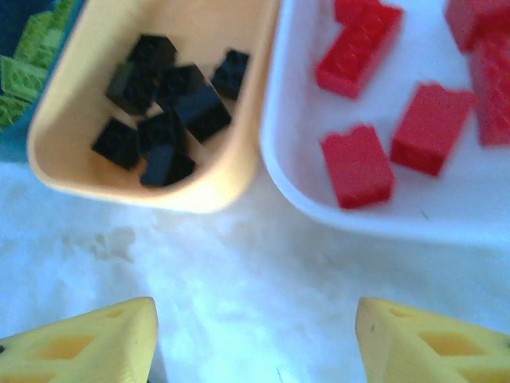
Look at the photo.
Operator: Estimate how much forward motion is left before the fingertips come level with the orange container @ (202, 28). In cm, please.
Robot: 25.8 cm.
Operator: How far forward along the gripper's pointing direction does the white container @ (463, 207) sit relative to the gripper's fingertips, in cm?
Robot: 8.8 cm ahead.
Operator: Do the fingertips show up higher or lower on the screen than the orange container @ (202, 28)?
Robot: The fingertips are lower in the frame.
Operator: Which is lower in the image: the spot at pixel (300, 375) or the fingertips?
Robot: In the image, the spot at pixel (300, 375) appears lower than the fingertips.
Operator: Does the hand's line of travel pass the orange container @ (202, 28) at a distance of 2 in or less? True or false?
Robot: False.
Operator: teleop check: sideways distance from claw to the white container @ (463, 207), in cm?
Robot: Maybe 11.9 cm right.
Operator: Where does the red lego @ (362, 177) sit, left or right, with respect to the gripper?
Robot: For the red lego @ (362, 177), it's right.
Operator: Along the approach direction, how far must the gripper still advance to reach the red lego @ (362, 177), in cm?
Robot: 8.8 cm from the fingertips.
